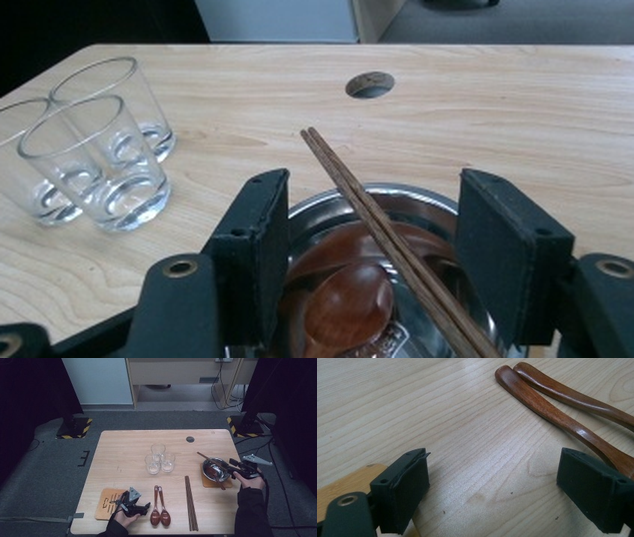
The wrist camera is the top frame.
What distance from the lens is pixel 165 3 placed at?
1.546 meters

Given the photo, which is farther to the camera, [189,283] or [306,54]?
[306,54]

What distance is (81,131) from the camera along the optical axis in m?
0.323

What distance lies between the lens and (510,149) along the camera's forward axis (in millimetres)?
277

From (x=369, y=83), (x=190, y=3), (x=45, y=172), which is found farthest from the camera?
(x=190, y=3)

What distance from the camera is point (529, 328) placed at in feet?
0.232

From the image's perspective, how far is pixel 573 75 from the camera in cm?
31.8

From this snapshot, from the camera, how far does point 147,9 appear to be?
1.506m

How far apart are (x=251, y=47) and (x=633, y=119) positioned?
0.424 m

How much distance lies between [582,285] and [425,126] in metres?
0.269

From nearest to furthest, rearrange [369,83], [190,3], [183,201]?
1. [183,201]
2. [369,83]
3. [190,3]

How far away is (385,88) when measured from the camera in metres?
0.374

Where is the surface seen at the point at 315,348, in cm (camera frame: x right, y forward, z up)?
(0.0, 17.2, -7.4)

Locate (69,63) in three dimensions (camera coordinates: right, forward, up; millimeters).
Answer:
(-393, 637, 184)

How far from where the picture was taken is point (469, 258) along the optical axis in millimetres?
91

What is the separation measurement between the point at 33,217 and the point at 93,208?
9.1 cm

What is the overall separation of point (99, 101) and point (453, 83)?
0.300 m

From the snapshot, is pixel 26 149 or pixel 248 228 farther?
pixel 26 149

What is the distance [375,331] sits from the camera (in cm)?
18.4

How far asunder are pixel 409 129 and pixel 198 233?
0.185m

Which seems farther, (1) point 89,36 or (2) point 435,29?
(2) point 435,29

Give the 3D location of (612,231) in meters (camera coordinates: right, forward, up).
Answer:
(0.170, 0.213, -0.031)

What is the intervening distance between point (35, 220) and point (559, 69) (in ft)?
1.582
